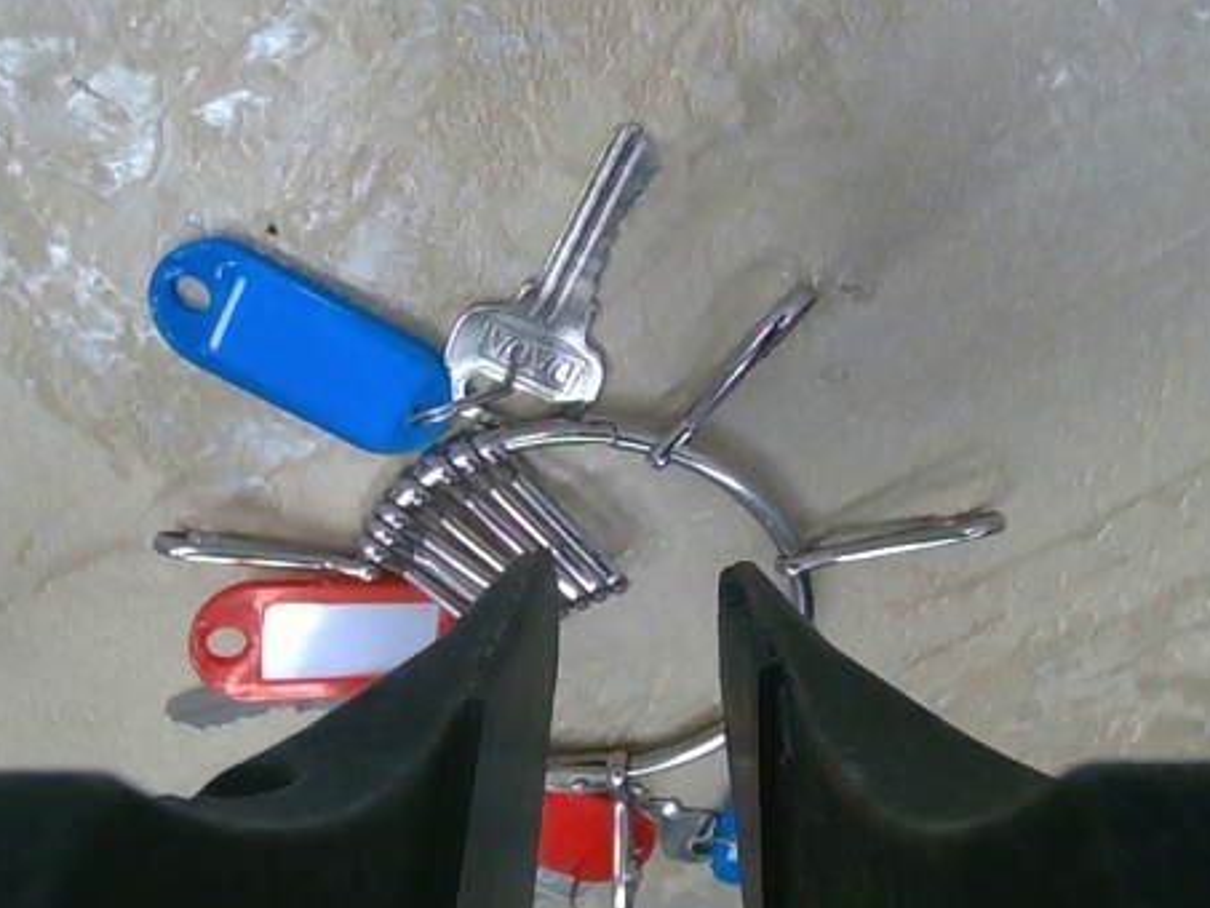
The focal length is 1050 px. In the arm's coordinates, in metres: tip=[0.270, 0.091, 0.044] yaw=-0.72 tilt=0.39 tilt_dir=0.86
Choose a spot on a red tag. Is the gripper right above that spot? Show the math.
Red tag: at (321, 639)
Spot straight below the gripper: (640, 473)
Error right in the image ≈ -0.055 m
Error up in the image ≈ -0.025 m
Image right, in the arm's axes = (cos(yaw), sin(yaw)) = (cos(-0.72), sin(-0.72)) = (0.752, -0.659)
Image up, in the arm's axes = (-sin(yaw), cos(yaw)) = (0.659, 0.752)
Move = error right · image right + error up · image up = -0.055 · (0.752, -0.659) + (-0.025) · (0.659, 0.752) = (-0.058, 0.017) m
Goal = tip + move = (0.270, 0.091) + (-0.058, 0.017) = (0.212, 0.108) m
Length of the move = √((-0.058)² + 0.017²) = 0.060 m
Lined up (within 0.02 m)? 0.060 ≥ 0.02, so no
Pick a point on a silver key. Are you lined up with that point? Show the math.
Silver key: at (567, 279)
Spot straight below the gripper: (640, 473)
Error right in the image ≈ -0.010 m
Error up in the image ≈ 0.035 m
Image right, in the arm's axes = (cos(yaw), sin(yaw)) = (cos(-0.72), sin(-0.72)) = (0.752, -0.659)
Image up, in the arm's axes = (-sin(yaw), cos(yaw)) = (0.659, 0.752)
Move = error right · image right + error up · image up = -0.010 · (0.752, -0.659) + 0.035 · (0.659, 0.752) = (0.016, 0.033) m
Goal = tip + move = (0.270, 0.091) + (0.016, 0.033) = (0.286, 0.124) m
Length of the move = √(0.016² + 0.033²) = 0.037 m
Lined up (within 0.02 m)? 0.037 ≥ 0.02, so no
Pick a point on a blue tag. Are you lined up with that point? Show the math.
Blue tag: at (295, 345)
Spot straight below the gripper: (640, 473)
Error right in the image ≈ -0.053 m
Error up in the image ≈ 0.027 m
Image right, in the arm's axes = (cos(yaw), sin(yaw)) = (cos(-0.72), sin(-0.72)) = (0.752, -0.659)
Image up, in the arm's axes = (-sin(yaw), cos(yaw)) = (0.659, 0.752)
Move = error right · image right + error up · image up = -0.053 · (0.752, -0.659) + 0.027 · (0.659, 0.752) = (-0.022, 0.055) m
Goal = tip + move = (0.270, 0.091) + (-0.022, 0.055) = (0.248, 0.146) m
Length of the move = √((-0.022)² + 0.055²) = 0.059 m
Lined up (within 0.02 m)? 0.059 ≥ 0.02, so no
